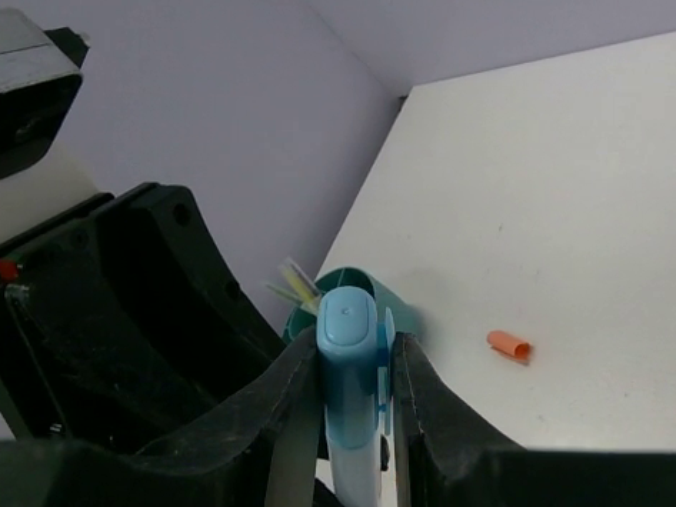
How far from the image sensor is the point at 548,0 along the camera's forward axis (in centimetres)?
65.8

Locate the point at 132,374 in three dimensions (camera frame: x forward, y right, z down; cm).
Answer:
(16.2, -5.8, 3.5)

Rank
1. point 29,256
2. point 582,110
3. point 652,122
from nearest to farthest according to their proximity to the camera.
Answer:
point 29,256 < point 652,122 < point 582,110

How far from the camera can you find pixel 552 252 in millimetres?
557

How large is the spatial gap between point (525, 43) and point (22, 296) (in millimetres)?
733

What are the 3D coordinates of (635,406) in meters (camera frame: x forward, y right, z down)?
(0.425, 0.237, 0.122)

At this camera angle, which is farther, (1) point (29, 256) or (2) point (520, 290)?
(2) point (520, 290)

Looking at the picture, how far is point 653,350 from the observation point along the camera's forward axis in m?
0.436

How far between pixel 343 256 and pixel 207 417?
71.8 centimetres

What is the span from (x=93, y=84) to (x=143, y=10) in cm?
12.0

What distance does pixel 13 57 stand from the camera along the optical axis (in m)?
0.139

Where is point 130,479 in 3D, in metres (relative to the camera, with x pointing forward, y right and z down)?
(0.033, -0.012, 0.013)

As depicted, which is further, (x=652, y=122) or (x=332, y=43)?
(x=332, y=43)

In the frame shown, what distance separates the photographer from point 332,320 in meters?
0.130

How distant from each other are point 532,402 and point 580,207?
20.7cm

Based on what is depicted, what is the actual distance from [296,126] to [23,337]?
2.508 ft

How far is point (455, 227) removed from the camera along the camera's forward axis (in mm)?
674

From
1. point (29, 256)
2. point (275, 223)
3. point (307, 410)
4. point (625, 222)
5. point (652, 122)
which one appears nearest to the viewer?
point (307, 410)

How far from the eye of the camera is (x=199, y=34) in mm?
786

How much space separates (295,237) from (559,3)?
48.9 centimetres

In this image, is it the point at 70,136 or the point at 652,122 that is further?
the point at 70,136

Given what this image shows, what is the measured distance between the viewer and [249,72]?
32.81 inches

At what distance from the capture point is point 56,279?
0.157m
